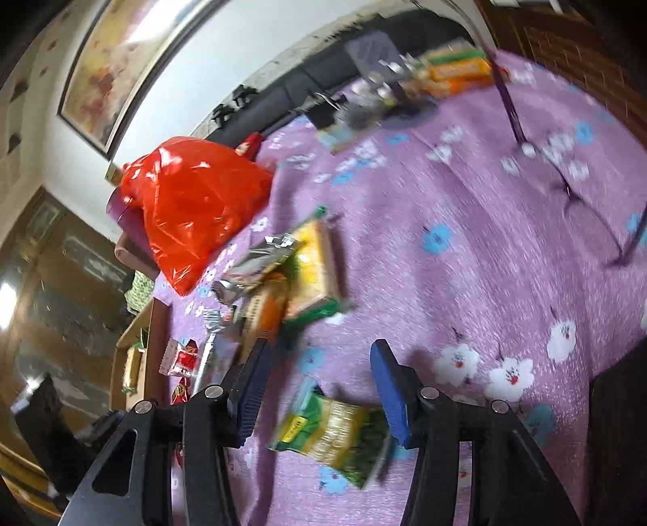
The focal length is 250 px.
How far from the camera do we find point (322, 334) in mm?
184

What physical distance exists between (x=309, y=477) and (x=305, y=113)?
48.4 cm

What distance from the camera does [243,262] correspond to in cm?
19.9

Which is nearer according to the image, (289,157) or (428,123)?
(428,123)

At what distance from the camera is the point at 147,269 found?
49.31 inches

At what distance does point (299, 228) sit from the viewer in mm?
234

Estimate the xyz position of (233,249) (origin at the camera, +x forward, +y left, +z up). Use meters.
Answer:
(0.342, 0.124, 0.043)

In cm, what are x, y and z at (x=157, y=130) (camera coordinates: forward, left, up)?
(141.8, 130.7, 119.8)

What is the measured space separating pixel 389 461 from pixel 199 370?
0.467 feet

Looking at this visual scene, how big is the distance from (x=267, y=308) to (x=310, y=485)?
136mm

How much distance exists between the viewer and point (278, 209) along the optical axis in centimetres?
28.8

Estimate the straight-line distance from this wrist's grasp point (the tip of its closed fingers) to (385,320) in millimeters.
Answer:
52

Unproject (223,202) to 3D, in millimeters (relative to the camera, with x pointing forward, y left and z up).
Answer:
(325, 137, 111)

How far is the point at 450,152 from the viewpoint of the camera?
186 mm

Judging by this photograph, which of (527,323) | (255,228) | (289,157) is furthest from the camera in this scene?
(289,157)

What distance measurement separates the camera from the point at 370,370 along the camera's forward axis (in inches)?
5.78

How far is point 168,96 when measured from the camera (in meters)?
1.18

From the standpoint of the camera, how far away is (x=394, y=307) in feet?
0.52

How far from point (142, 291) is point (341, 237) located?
2113mm

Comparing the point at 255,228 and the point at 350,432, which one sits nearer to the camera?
the point at 350,432

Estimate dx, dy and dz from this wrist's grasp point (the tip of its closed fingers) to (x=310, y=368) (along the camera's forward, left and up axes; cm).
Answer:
(4.5, 0.7, -2.9)

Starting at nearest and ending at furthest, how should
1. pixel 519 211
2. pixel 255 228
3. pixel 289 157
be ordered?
pixel 519 211, pixel 255 228, pixel 289 157

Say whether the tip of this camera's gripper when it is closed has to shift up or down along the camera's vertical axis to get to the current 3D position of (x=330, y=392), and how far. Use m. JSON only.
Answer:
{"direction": "down", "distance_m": 0.040}

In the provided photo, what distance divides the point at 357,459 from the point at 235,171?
1.186 feet

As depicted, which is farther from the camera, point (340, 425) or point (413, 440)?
point (340, 425)

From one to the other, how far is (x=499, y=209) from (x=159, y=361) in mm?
450

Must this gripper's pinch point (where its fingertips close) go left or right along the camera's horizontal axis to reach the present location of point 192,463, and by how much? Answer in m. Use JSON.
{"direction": "left", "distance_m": 0.034}
